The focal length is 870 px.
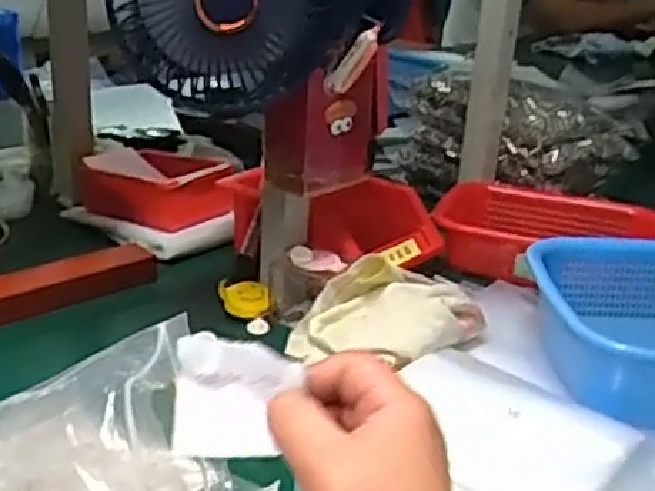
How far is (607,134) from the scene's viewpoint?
0.985 meters

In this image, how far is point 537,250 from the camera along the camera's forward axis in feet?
2.347

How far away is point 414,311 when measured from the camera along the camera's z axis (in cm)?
66.5

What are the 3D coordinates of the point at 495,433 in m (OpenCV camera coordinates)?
(0.109, 0.121, 0.557)

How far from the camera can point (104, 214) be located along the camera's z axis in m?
0.910

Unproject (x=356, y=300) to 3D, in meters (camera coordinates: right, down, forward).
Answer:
(0.024, 0.046, 0.720)

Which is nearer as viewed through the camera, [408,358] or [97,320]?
[408,358]

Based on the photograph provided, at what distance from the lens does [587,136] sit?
38.13 inches

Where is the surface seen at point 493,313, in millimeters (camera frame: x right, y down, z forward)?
(150, 61, 783)

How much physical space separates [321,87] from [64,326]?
1.072ft

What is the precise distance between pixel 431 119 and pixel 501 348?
387 millimetres

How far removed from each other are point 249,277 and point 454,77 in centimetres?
38.9

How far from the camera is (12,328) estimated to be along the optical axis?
75.9 cm

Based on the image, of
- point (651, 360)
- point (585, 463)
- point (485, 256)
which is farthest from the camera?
point (485, 256)

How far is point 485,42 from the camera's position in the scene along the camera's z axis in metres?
0.908

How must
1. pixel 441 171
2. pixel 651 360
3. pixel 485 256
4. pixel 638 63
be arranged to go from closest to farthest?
pixel 651 360 → pixel 485 256 → pixel 441 171 → pixel 638 63

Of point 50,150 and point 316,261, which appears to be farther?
point 50,150

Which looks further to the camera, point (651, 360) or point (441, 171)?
point (441, 171)

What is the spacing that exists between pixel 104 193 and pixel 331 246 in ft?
0.930

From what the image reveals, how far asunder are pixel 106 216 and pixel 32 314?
0.168 m

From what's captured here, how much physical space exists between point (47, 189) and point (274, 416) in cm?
69.5

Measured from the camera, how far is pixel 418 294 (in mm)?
690

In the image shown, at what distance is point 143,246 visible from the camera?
821 mm
